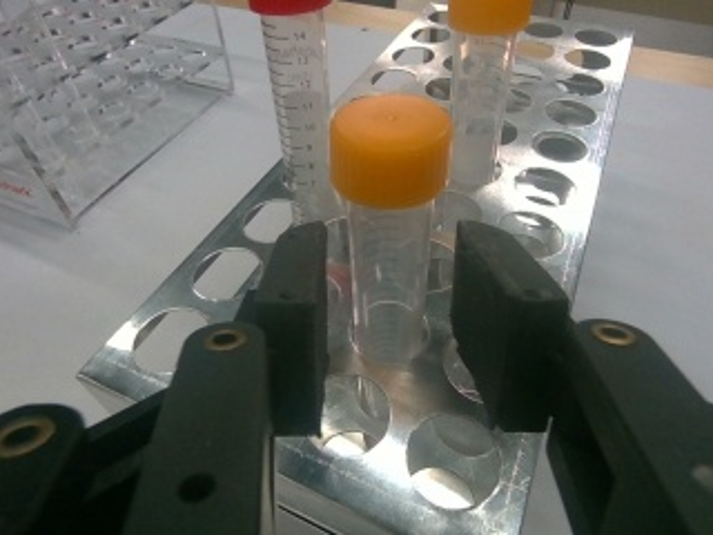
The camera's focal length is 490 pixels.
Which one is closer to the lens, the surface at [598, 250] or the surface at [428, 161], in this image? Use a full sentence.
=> Of the two, the surface at [598, 250] and the surface at [428, 161], the one nearest the camera is the surface at [428, 161].
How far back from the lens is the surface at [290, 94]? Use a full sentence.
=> From the viewpoint of this photo, the surface at [290, 94] is 134 mm away.
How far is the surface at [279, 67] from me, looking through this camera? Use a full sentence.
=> The camera sees the surface at [279, 67] at a depth of 130 mm.
